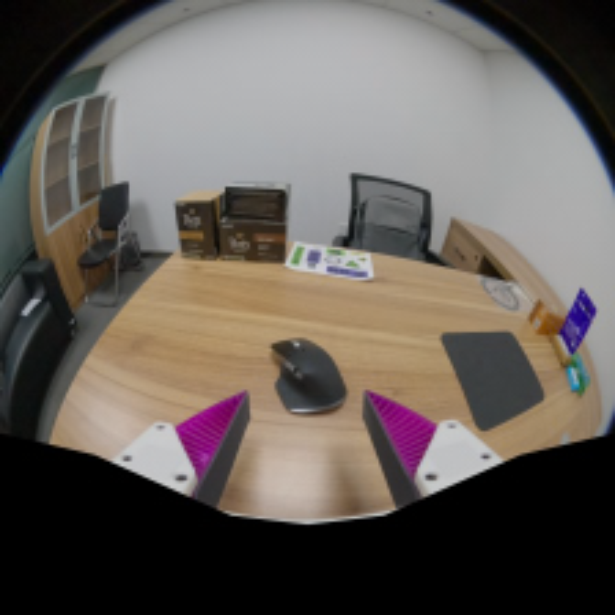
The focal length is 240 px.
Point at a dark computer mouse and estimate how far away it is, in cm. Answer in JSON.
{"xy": [311, 380], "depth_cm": 26.8}
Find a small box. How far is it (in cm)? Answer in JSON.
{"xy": [196, 212], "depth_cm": 44.4}
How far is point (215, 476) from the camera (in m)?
0.078
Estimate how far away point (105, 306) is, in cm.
139.7
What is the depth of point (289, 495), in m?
0.188
